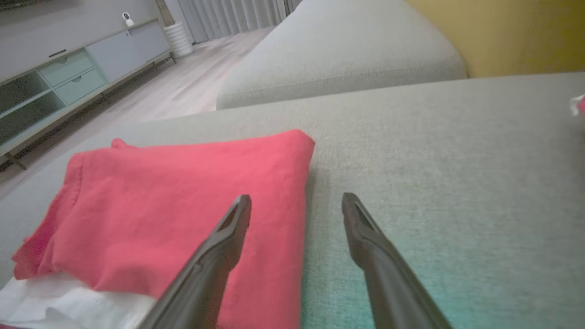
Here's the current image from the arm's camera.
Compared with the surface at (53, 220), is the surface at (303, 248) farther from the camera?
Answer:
No.
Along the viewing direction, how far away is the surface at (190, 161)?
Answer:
Approximately 6 inches.
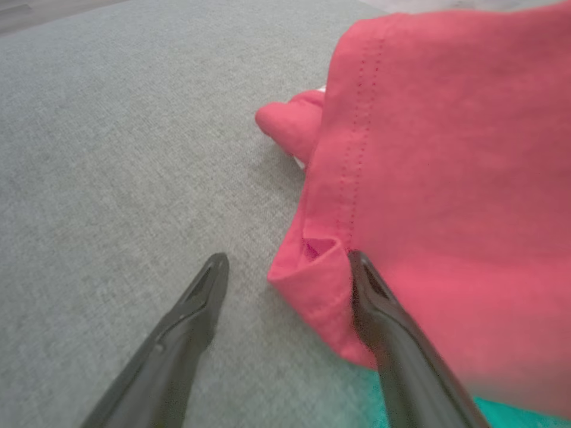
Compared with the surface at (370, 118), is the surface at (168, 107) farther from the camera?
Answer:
Yes.
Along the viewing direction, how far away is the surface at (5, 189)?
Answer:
Approximately 5 inches.
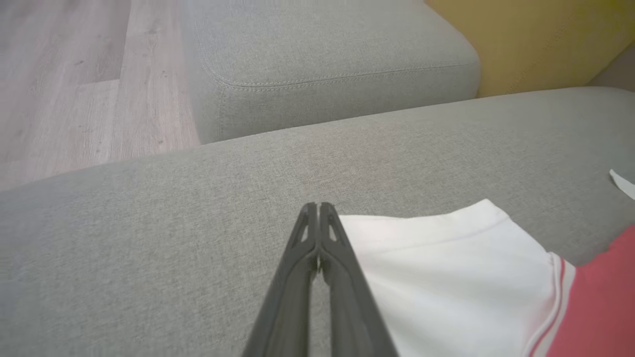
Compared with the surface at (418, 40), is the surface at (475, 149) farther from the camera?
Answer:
No.
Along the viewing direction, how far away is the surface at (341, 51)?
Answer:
Approximately 15 inches.
